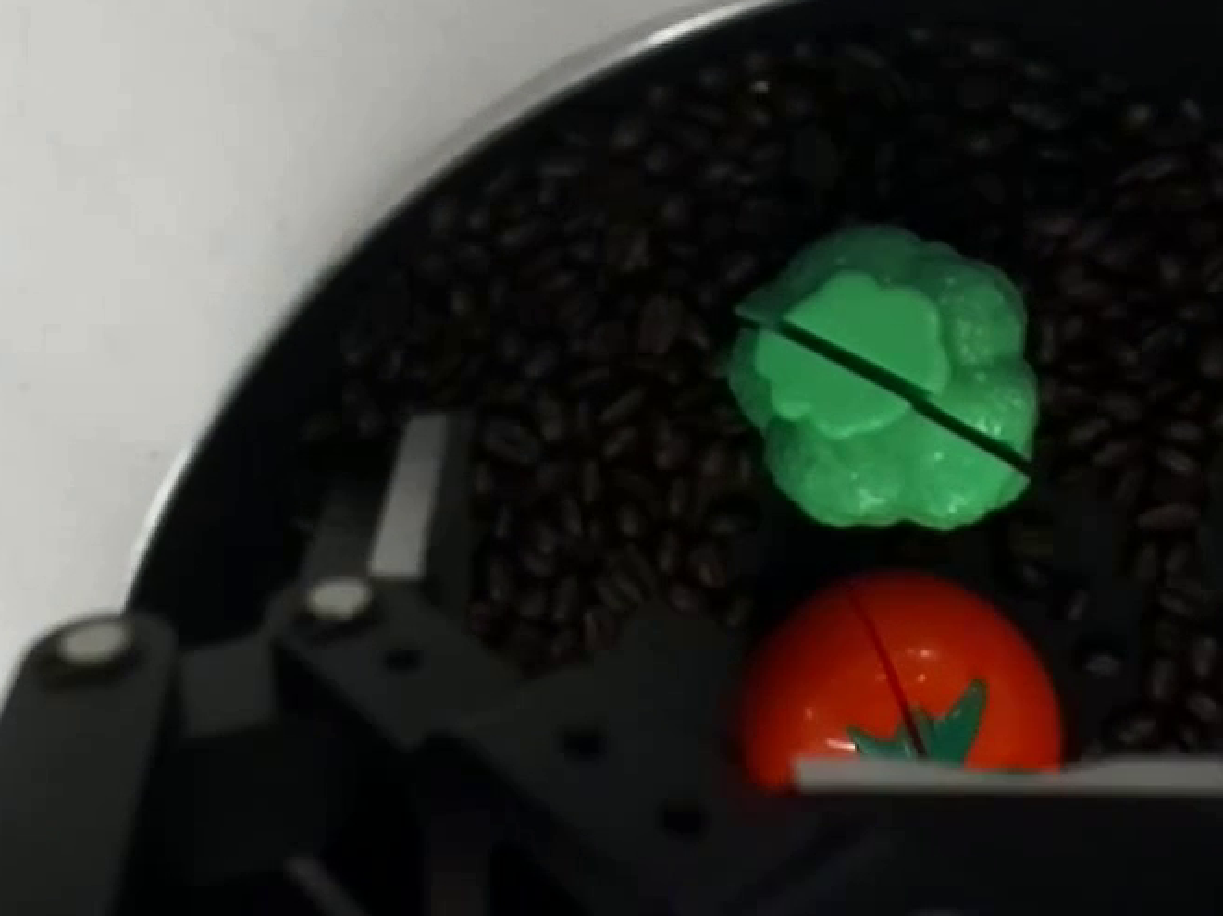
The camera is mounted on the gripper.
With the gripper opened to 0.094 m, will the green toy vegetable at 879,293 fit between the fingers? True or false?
true
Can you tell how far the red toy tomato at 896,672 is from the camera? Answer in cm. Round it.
24 cm
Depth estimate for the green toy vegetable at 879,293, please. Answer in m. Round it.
0.21 m
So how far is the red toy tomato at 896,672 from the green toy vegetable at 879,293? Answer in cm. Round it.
8 cm
